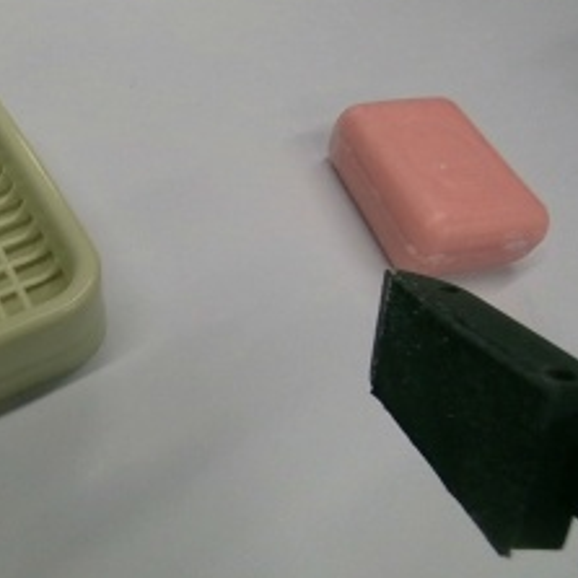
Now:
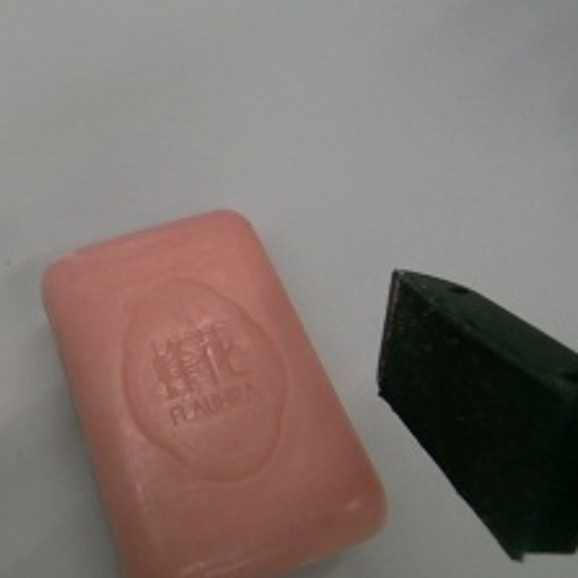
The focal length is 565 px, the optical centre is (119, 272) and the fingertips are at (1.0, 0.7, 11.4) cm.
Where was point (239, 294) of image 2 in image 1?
[459, 131]
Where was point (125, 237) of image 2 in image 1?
[389, 102]
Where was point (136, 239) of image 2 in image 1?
[396, 103]
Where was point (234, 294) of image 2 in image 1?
[456, 130]
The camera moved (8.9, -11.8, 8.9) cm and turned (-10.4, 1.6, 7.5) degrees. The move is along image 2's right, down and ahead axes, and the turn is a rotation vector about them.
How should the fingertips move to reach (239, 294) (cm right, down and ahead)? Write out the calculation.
In image 1: (459, 131)
Lens distortion: small
Without the rotation = (459, 131) rotated by (10.4, -1.6, -7.5) degrees = (432, -27)
Parallax in y = -27 - 294 = -321 px
Pixels from centre = -27 - 272 = -299 px
Depth = (focal length · move down - pixels from centre · move ahead) / parallax = (565 · (-11.8) - (-299) · 8.9) / (-321) = (-6667 - (-2661.1)) / (-321) = -4005.9 / (-321) = 12.5 cm
Right of the camera = (x - centre x) · depth / focal length = (239 - 119) · 12.5 / 565 = 2.7 cm
Down from the camera = (y - centre y) · depth / focal length = (294 - 272) · 12.5 / 565 = 0.5 cm
From the fingertips = (right, down, depth) - fingertips = (2.7, 0.5, 12.5) - (1.0, 0.7, 11.4) = (1.7, -0.2, 1.1) cm
Would closing now pinch that exact spot? maybe
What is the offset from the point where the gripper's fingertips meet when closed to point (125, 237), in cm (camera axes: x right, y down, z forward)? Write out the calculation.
In image 1: (389, 102)
Lens distortion: small
Without the rotation = (389, 102) rotated by (10.4, -1.6, -7.5) degrees = (358, -51)
Parallax in y = -51 - 237 = -288 px
Pixels from centre = -51 - 272 = -323 px
Depth = (focal length · move down - pixels from centre · move ahead) / parallax = (565 · (-11.8) - (-323) · 8.9) / (-288) = (-6667 - (-2874.7)) / (-288) = -3792.3 / (-288) = 13.2 cm
Right of the camera = (x - centre x) · depth / focal length = (125 - 119) · 13.2 / 565 = 0.1 cm
Down from the camera = (y - centre y) · depth / focal length = (237 - 272) · 13.2 / 565 = -0.8 cm
From the fingertips = (right, down, depth) - fingertips = (0.1, -0.8, 13.2) - (1.0, 0.7, 11.4) = (-0.9, -1.5, 1.8) cm
Would closing now pinch that exact spot? no
